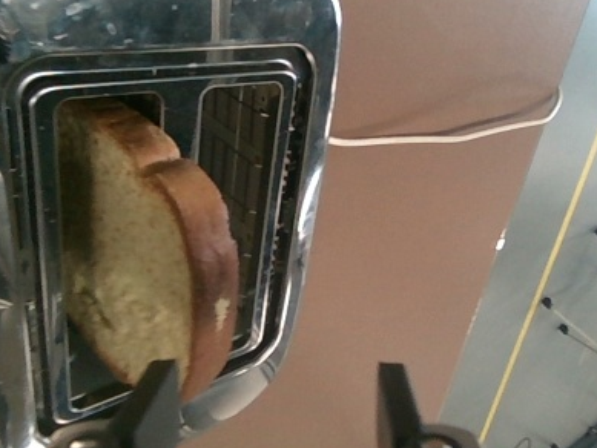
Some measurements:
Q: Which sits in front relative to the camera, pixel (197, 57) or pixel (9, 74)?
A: pixel (9, 74)
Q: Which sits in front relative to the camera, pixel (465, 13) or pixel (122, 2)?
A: pixel (122, 2)
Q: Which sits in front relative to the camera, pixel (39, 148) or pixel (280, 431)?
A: pixel (39, 148)
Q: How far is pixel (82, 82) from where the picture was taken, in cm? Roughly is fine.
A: 19
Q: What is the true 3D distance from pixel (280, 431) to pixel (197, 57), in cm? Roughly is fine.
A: 59
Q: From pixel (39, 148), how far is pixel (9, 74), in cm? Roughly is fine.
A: 3
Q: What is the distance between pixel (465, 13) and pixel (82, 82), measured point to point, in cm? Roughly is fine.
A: 46
